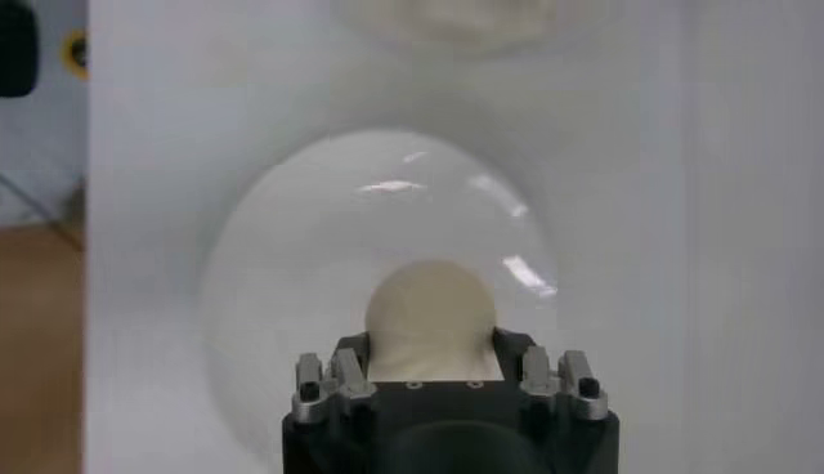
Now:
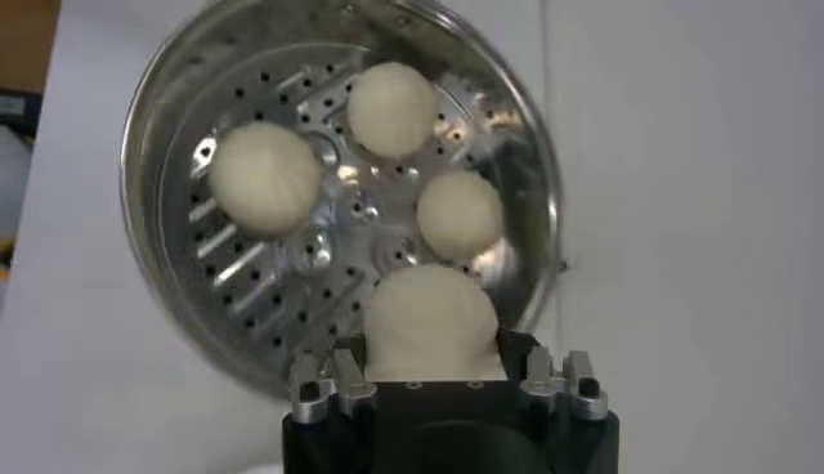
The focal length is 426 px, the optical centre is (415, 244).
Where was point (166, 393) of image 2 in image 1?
[270, 62]
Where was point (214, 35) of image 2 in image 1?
out of view
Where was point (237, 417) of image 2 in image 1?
[347, 98]
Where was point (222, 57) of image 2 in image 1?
out of view
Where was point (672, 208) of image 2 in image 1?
out of view
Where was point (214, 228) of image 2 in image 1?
out of view
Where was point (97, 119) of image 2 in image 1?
out of view
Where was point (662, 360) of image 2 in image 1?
out of view
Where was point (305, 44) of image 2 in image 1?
out of view
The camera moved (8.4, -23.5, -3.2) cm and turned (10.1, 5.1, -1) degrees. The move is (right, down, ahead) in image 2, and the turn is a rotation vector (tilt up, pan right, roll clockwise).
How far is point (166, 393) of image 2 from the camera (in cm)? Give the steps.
Same point in image 1: (270, 62)
Lens distortion: small
With the camera's turn undone = (270, 62) rotated by (-10.1, -5.1, 1) degrees = (239, 138)
Shift in y = 138 - 393 = -255 px
Pixels from centre = 138 - 244 = -106 px
Depth = (focal length × move down - pixels from centre × move ahead) / shift = (426 × (-23.5) - (-106) × (-3.2)) / (-255) = (-10011 - 339.2) / (-255) = -10350.2 / (-255) = 40.6 cm
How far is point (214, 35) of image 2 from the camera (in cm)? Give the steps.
Same point in image 1: out of view, so can't triangulate
Depth ≈ 26.9 cm
